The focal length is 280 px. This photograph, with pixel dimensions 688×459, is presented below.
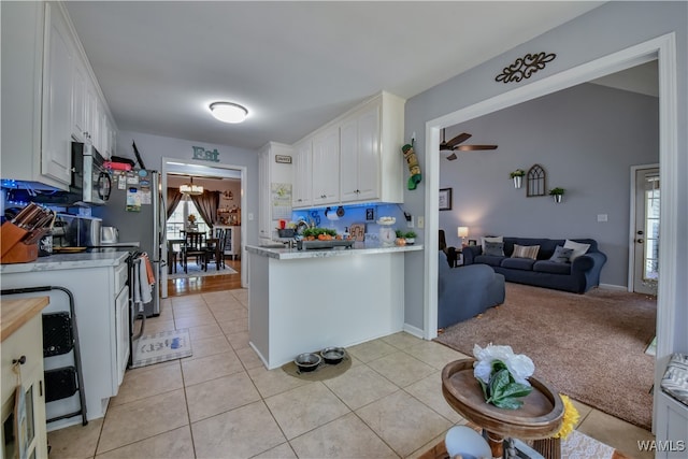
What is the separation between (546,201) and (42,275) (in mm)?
7045

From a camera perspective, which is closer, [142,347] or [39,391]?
[39,391]

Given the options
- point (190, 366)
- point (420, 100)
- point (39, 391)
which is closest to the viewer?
point (39, 391)

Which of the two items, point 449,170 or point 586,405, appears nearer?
point 586,405

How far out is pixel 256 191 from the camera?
511 cm

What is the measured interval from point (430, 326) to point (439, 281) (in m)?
0.48

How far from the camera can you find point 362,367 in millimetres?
2244

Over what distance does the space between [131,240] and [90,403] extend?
7.52 feet

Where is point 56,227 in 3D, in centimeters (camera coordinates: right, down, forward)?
(-223, -2, 216)

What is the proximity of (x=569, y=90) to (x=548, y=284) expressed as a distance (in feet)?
12.2

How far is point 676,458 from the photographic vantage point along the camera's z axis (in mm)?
1160

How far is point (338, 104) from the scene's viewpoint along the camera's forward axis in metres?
3.17

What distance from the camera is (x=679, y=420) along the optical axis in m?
1.14

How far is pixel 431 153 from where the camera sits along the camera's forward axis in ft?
8.99

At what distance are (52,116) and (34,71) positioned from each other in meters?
0.26

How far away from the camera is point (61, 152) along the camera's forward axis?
1849 mm

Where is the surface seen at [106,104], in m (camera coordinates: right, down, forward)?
(-2.60, -1.37, 3.05)

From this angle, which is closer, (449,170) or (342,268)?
(342,268)

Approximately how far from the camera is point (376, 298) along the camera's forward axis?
2.81m

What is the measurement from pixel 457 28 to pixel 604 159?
15.7ft

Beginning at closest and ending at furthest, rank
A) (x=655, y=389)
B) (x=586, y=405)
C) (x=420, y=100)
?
(x=655, y=389) < (x=586, y=405) < (x=420, y=100)

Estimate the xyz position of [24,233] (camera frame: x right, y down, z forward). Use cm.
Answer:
(-164, 2, 142)

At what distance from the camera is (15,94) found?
149 centimetres
